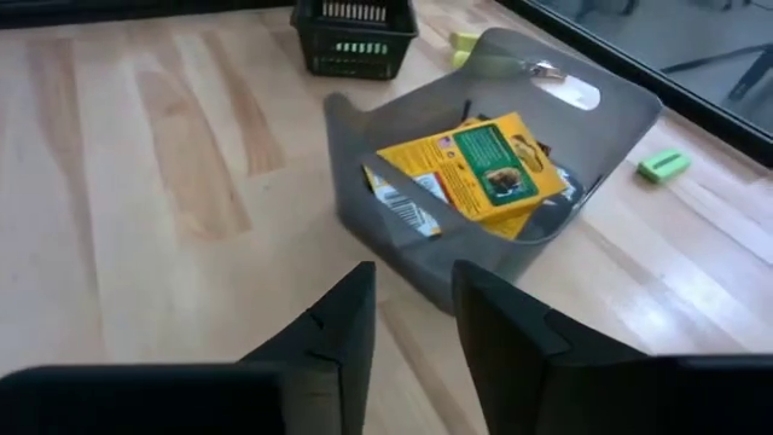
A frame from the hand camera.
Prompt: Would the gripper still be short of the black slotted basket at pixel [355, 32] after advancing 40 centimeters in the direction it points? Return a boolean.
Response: False

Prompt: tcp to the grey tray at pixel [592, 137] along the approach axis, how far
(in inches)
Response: 7.9 inches

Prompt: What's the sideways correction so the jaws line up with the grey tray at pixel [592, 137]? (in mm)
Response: 146 millimeters right

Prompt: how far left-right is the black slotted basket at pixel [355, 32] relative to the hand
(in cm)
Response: 3.6 centimeters left

